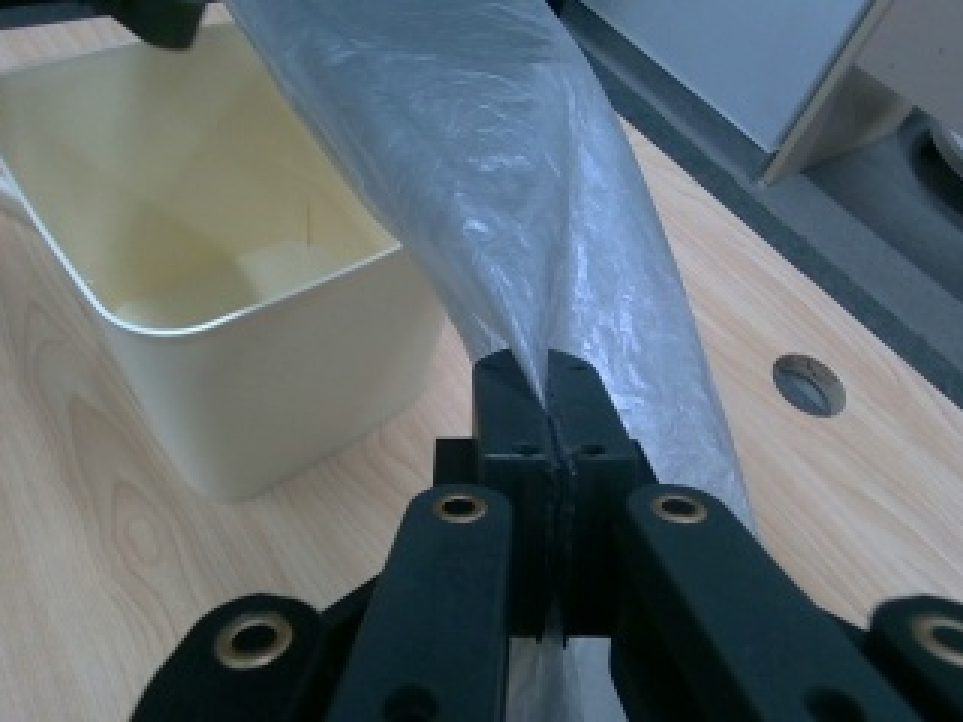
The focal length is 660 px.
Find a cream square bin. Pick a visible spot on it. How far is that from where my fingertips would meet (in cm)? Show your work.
Where the fingertips would meet: at (522, 399), depth ≈ 11.2 cm
Cream square bin: at (203, 142), depth ≈ 33.3 cm
Forward = object depth − fingertip depth = 33.3 − 11.2 = 22.1 cm
Right of the fingertips ≈ -14.5 cm
Down from the fingertips ≈ -11.8 cm
Straight-line distance = √(forward² + right² + down²) = √(22.1² + (-14.5)² + (-11.8)²) = 28.9 cm
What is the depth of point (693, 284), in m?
0.462
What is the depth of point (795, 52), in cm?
140.7
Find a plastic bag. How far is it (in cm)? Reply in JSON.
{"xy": [443, 88], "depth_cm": 13.7}
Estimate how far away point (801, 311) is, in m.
0.465
